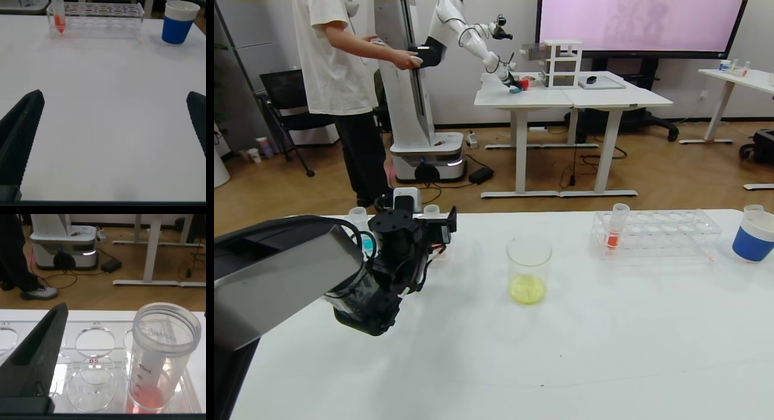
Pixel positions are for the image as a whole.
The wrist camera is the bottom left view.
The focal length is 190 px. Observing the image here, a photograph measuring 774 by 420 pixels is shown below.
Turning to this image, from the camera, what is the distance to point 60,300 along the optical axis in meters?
1.457

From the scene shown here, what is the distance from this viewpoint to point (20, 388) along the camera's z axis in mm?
78

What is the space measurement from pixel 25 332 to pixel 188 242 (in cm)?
267.5

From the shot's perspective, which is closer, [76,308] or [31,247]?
[76,308]

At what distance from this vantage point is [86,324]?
0.239m

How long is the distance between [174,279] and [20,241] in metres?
1.281

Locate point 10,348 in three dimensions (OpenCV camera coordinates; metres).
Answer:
(-0.104, 0.036, 0.221)

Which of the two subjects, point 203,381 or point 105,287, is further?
point 105,287

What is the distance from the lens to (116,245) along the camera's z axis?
7.452 feet

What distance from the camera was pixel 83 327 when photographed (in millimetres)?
235

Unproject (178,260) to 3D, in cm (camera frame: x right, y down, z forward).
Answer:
(84.8, -63.7, 198.1)

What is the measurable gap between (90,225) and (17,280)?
1.978 meters

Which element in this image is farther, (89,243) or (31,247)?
(31,247)

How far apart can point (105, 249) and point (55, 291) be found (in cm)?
101.9

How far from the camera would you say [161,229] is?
9.197 feet

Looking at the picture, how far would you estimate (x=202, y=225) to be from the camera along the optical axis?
243.2 cm

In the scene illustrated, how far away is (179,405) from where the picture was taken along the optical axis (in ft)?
0.535

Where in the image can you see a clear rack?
[92,361]
